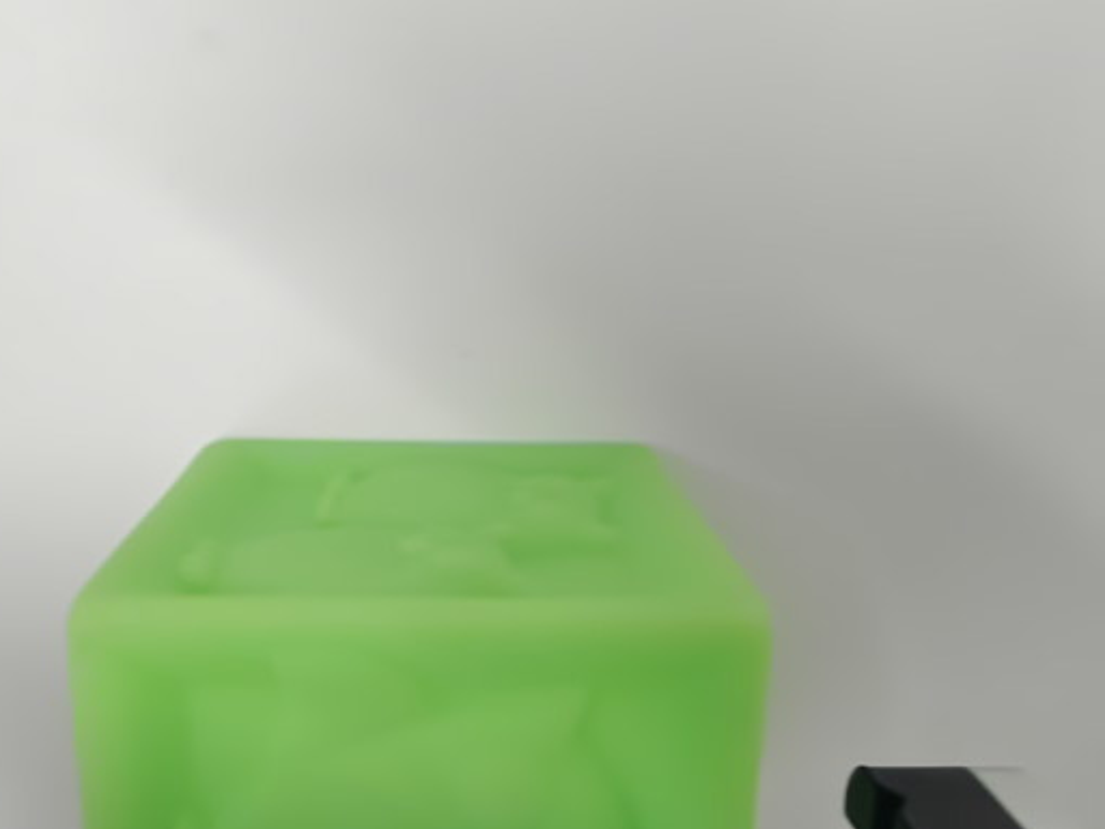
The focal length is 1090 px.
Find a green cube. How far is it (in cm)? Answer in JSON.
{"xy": [423, 698], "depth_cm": 8.7}
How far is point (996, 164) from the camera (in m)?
0.122
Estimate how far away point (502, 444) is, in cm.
13.0
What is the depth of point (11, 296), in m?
0.125
